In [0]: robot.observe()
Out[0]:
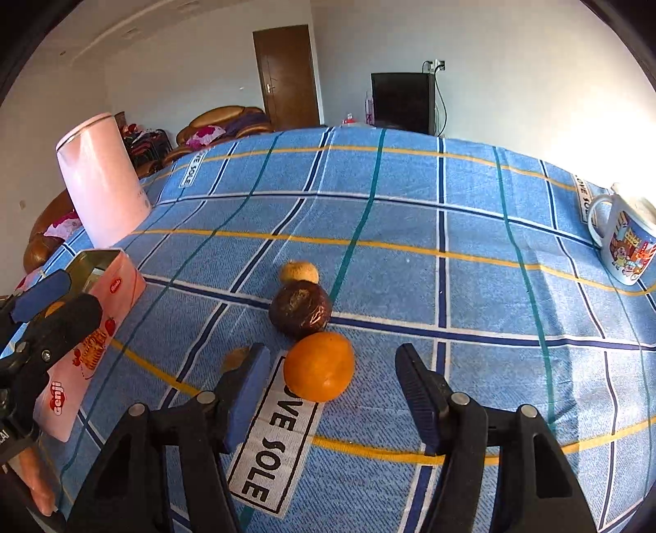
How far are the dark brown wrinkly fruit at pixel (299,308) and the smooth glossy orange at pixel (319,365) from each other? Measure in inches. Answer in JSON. {"value_in": 1.7}
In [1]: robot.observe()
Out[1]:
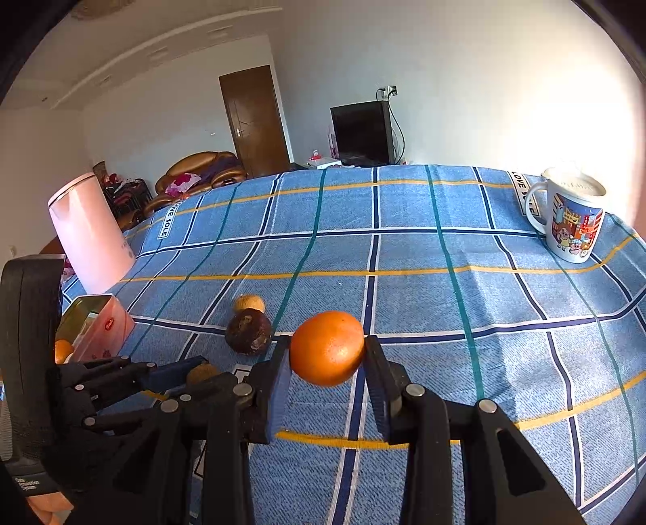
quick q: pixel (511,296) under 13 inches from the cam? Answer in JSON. {"value": true}
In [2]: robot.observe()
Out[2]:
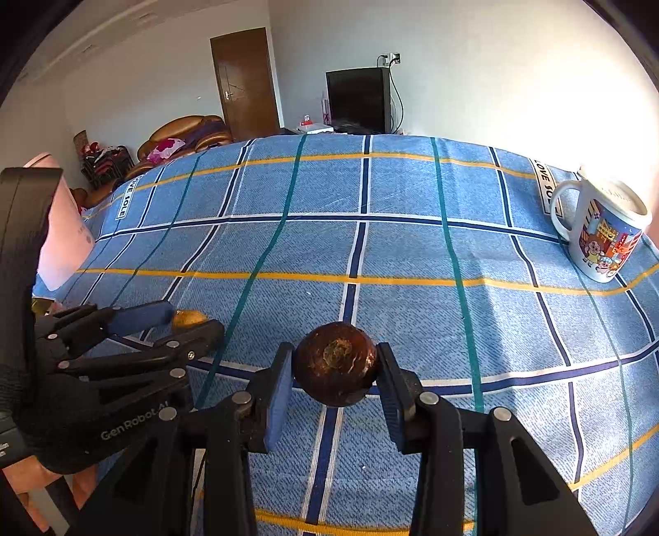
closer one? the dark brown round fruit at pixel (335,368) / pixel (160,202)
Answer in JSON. {"value": "dark brown round fruit at pixel (335,368)"}
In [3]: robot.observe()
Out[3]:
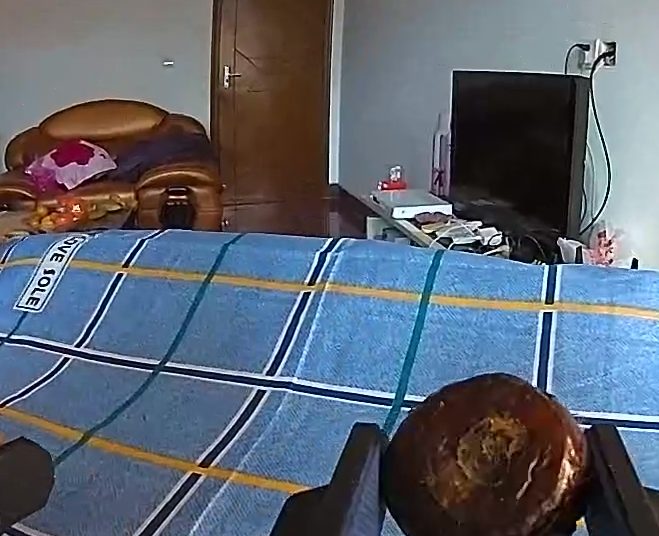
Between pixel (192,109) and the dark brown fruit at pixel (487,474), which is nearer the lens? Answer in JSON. {"value": "dark brown fruit at pixel (487,474)"}
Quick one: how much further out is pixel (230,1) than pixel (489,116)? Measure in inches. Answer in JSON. {"value_in": 86.9}
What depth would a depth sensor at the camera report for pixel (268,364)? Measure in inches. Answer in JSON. {"value_in": 14.5}
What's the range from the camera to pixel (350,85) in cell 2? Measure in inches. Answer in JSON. {"value_in": 50.7}
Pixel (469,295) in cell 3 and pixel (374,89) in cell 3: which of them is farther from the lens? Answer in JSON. {"value": "pixel (374,89) in cell 3"}
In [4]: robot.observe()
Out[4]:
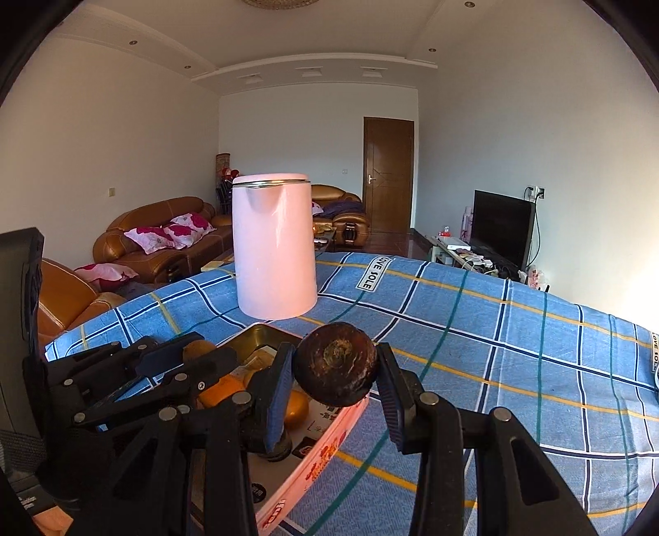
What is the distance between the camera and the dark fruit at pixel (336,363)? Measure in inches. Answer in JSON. {"value_in": 4.0}
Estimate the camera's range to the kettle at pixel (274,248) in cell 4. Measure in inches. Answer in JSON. {"value_in": 13.6}
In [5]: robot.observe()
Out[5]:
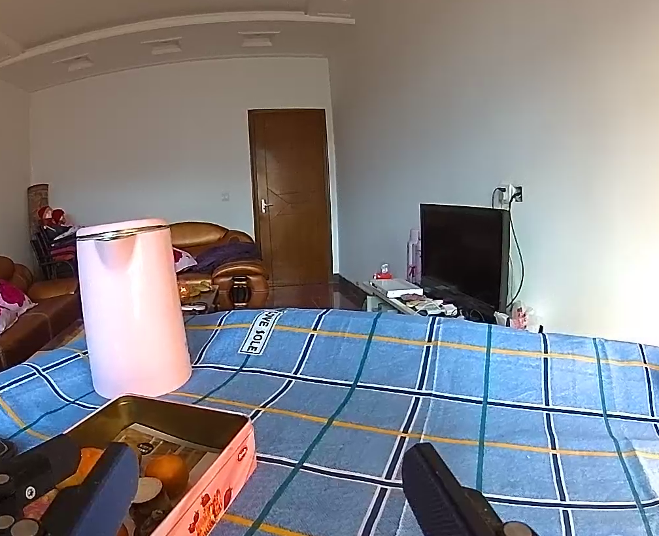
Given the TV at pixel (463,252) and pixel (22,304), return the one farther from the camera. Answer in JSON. {"value": "pixel (22,304)"}
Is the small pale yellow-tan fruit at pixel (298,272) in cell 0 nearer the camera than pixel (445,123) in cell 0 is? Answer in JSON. {"value": true}
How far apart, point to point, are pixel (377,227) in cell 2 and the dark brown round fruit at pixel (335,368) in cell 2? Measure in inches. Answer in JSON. {"value_in": 6.1}
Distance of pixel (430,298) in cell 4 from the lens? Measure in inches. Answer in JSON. {"value_in": 15.2}
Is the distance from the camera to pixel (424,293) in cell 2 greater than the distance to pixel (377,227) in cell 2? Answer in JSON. {"value": false}
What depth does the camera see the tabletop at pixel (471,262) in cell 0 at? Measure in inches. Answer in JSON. {"value_in": 7.4}
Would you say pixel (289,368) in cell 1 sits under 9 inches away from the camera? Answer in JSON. {"value": true}
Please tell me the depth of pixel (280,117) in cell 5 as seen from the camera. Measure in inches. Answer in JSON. {"value_in": 172.5}
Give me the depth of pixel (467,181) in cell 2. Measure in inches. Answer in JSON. {"value_in": 8.9}
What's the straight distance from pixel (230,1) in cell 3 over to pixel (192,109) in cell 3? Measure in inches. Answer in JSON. {"value_in": 32.0}
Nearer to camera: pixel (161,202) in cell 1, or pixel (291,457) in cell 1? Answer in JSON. {"value": "pixel (291,457) in cell 1"}
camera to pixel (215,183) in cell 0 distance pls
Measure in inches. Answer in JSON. {"value_in": 13.1}
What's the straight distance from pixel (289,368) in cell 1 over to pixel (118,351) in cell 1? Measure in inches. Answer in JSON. {"value_in": 9.7}
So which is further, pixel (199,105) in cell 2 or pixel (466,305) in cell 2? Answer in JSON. {"value": "pixel (199,105) in cell 2"}
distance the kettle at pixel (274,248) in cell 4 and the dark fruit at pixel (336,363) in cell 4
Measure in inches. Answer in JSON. {"value_in": 10.7}
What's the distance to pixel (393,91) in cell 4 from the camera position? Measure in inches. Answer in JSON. {"value_in": 131.6}
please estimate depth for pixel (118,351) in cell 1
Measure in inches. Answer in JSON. {"value_in": 7.9}
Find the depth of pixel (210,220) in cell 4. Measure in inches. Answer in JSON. {"value_in": 123.5}
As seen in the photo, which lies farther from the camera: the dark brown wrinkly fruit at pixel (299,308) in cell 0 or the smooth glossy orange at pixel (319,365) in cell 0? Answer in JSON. {"value": "dark brown wrinkly fruit"}
